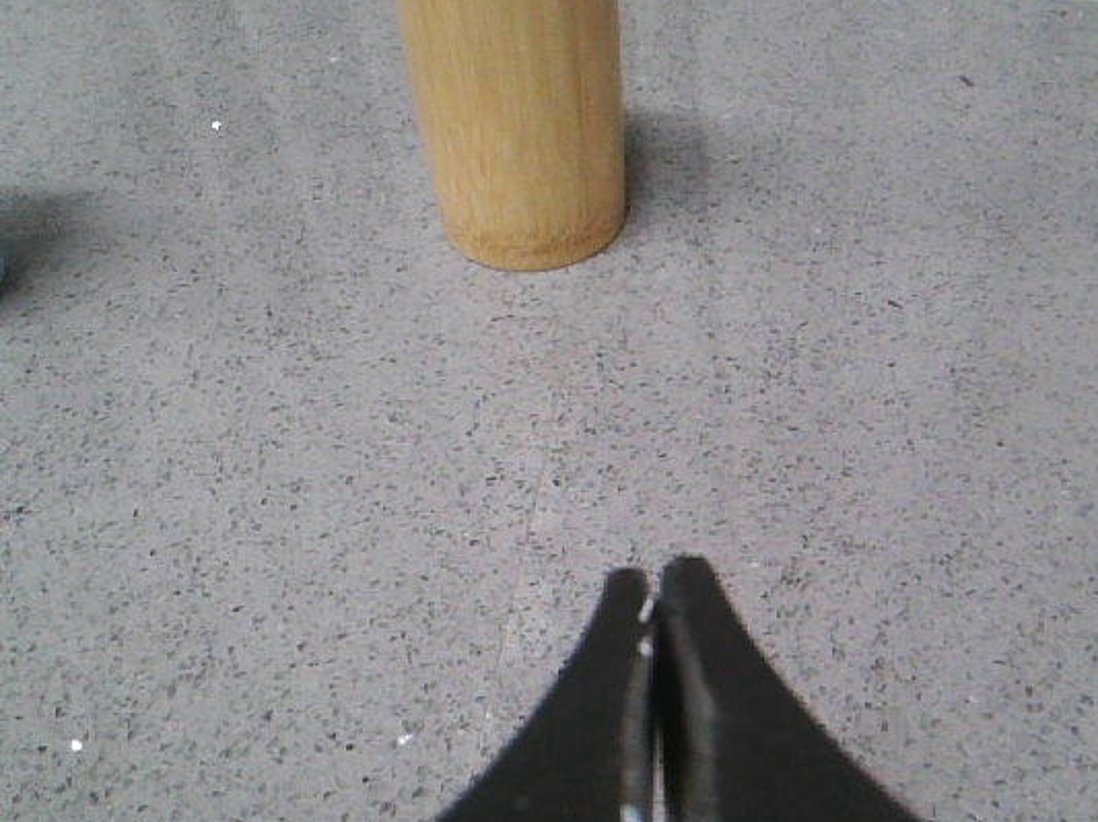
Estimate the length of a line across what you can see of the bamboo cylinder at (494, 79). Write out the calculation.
True size ≈ 7.5 cm
Edges: (413, 84), (619, 73)
Size in the image = √((619 − 413)² + (84 − 73)²) = 206 px
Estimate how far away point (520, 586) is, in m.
0.309
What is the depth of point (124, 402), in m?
0.362
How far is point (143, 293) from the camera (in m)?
0.402
